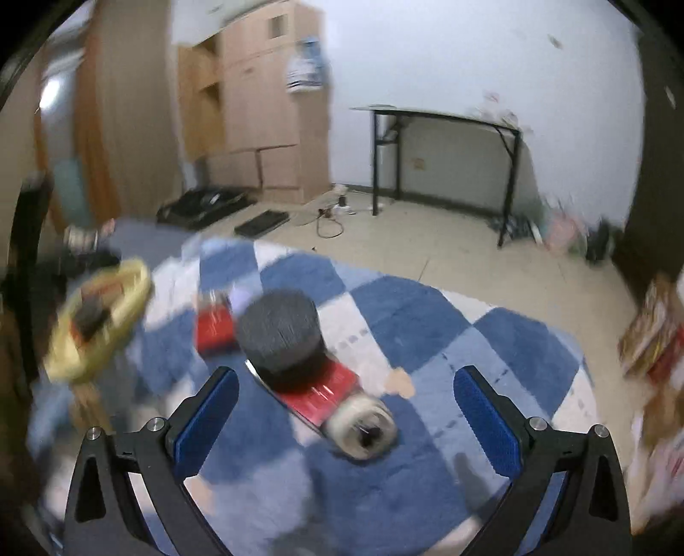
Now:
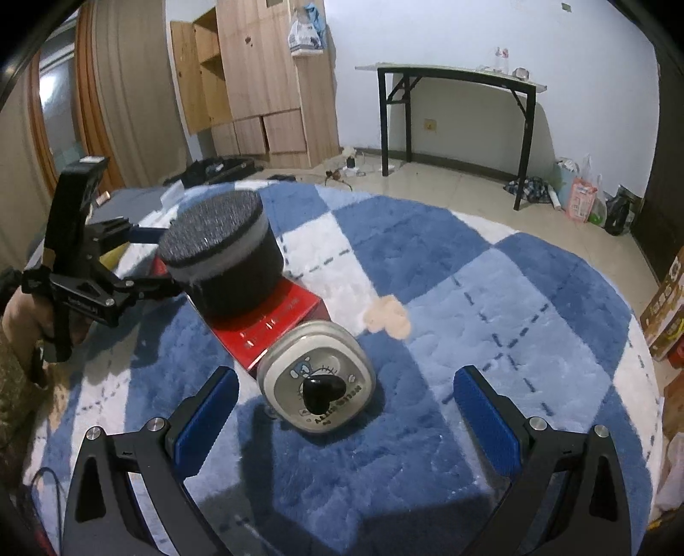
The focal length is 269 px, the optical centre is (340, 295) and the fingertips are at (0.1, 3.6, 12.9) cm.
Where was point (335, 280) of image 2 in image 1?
[360, 356]
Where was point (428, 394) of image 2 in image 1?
[426, 433]
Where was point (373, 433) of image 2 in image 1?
[396, 456]
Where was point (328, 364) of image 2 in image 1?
[373, 420]
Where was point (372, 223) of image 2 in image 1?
[383, 305]
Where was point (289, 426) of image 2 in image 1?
[343, 456]
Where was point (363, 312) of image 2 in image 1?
[382, 380]
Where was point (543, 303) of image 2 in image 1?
[504, 369]
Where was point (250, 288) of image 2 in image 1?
[306, 369]
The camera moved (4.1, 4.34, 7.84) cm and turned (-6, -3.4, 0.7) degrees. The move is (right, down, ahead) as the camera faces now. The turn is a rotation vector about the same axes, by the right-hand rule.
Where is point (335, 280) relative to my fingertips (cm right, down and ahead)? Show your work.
Match in image 1: (360, 356)
Lens distortion: small
Without the rotation = (360, 356) rotated by (6, 3.4, -0.7) degrees = (376, 327)
Shift in y = 327 − 280 = 47 px
Pixels from centre = 327 − 295 = 32 px
Depth = (focal length × move down − pixels from centre × move ahead) / shift = (269 × 4.34 − 32 × 7.84) / 47 = (1167.46 − 250.88) / 47 = 916.58 / 47 = 19.5 cm
Right of the camera = (x − centre x) × depth / focal length = (335 − 340) × 19.5 / 269 = -0.4 cm
Down from the camera = (y − centre y) × depth / focal length = (280 − 295) × 19.5 / 269 = -1.1 cm
Offset = (right, down, depth) − fingertips = (-0.4, -1.1, 19.5) − (0.1, 3.6, 12.9) = (-0.5, -4.7, 6.6) cm
Would the fingertips close on that exact spot? no
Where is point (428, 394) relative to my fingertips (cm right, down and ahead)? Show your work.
Match in image 1: (426, 433)
Lens distortion: too large to triangulate
Estimated depth ≈ 12.6 cm
Right of the camera ≈ 4.5 cm
Down from the camera ≈ 5.1 cm
Offset = (right, down, depth) − fingertips = (4.5, 5.1, 12.6) − (0.1, 3.6, 12.9) = (4.4, 1.5, -0.3) cm
Would the fingertips close on that exact spot? maybe
